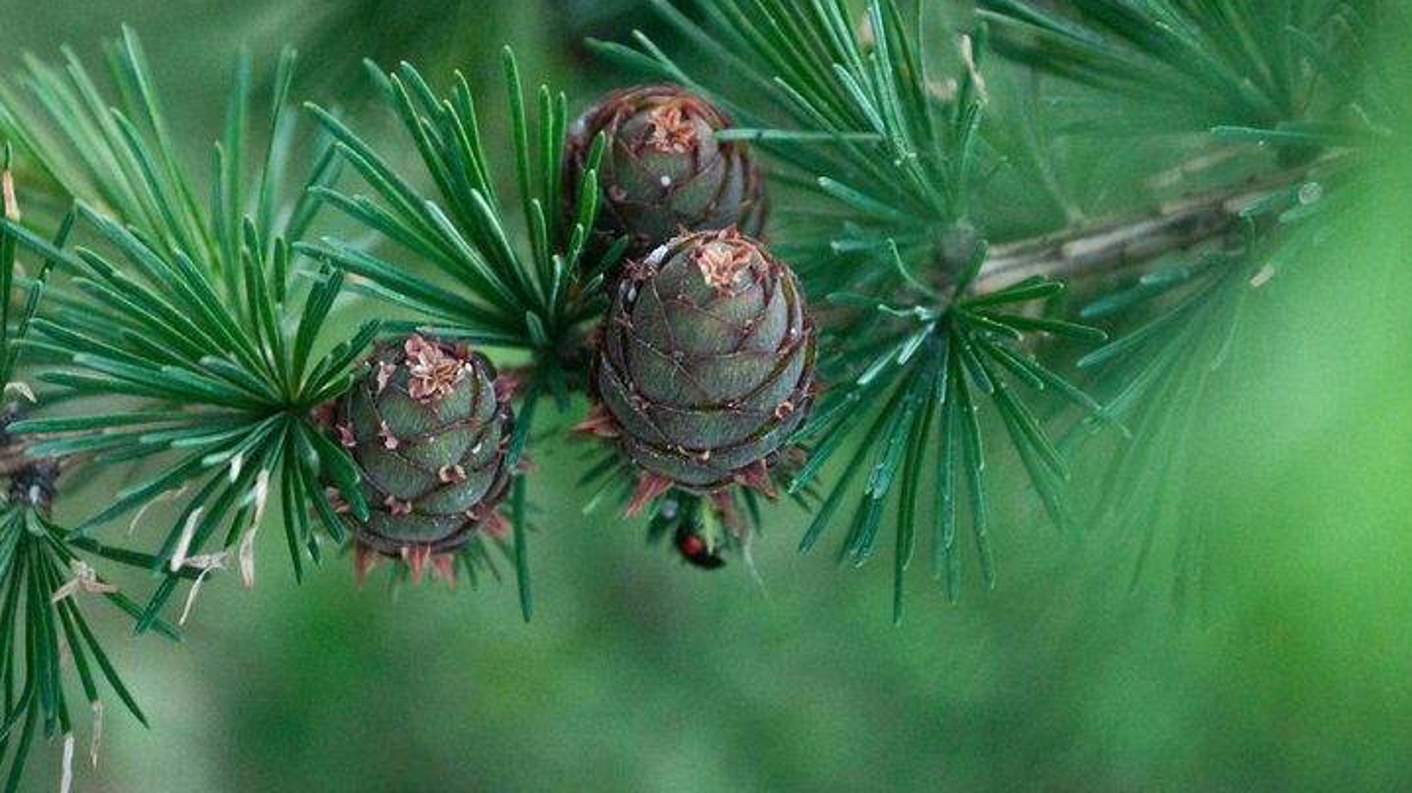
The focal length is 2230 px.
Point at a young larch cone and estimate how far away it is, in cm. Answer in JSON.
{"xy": [704, 364], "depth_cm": 23.4}
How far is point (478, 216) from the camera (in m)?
0.25
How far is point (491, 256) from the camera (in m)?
0.25
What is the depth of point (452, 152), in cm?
24.2
